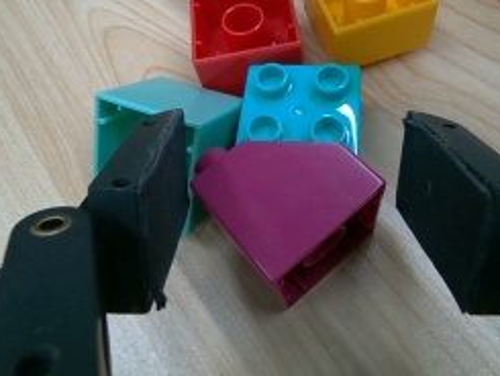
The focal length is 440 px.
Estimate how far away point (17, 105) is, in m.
0.160
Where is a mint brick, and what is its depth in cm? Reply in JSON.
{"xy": [180, 99], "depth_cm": 12.2}
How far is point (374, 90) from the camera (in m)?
0.140
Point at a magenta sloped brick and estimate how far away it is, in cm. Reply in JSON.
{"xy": [290, 213], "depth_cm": 9.1}
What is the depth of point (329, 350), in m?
0.105
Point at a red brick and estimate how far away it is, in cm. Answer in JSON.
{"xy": [247, 29], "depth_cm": 14.0}
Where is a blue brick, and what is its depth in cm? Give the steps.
Location: (301, 105)
Edges: (243, 99), (360, 109)
Span in pixels = √((360 − 243)² + (109 − 99)²) = 117 px
Real span ≈ 3.1 cm
Depth = focal length × real span / span in pixels = 440 × 3.1 / 117 = 11.7 cm
